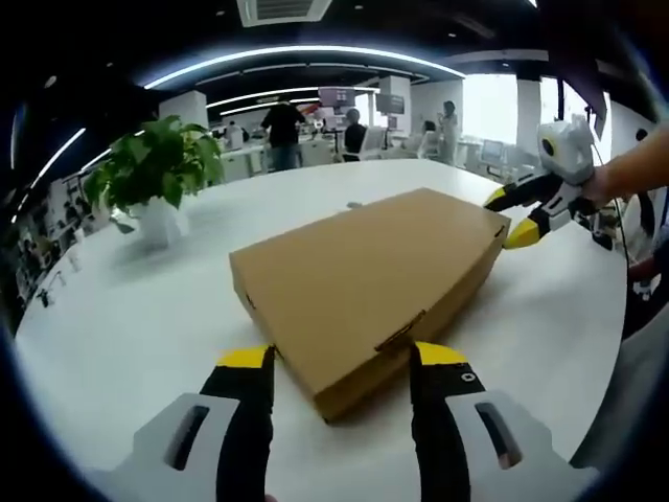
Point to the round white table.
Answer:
(136,324)

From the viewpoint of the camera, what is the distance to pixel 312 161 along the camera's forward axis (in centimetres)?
291.9

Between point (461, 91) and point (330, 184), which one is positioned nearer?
point (330, 184)

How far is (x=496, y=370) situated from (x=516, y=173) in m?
2.645

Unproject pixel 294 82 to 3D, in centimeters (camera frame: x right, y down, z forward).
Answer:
(-136.9, -473.5, 484.1)

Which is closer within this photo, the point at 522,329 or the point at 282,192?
the point at 522,329

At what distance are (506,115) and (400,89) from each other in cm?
312.2

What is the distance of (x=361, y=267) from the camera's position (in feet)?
0.502

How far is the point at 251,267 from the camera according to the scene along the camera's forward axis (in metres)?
0.157

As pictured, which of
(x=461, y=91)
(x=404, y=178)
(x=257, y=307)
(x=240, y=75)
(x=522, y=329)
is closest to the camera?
(x=257, y=307)

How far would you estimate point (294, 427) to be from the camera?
132 mm

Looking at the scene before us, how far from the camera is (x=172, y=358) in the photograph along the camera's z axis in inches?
6.88

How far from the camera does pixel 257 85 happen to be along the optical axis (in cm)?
447.0

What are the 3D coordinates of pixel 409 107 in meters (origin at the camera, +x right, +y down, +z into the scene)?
(1.921, -4.089, 5.207)

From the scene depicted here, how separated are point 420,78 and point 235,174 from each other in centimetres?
569.5

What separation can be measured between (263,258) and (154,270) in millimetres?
361

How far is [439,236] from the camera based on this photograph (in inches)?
7.32

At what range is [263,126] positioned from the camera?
2.307m
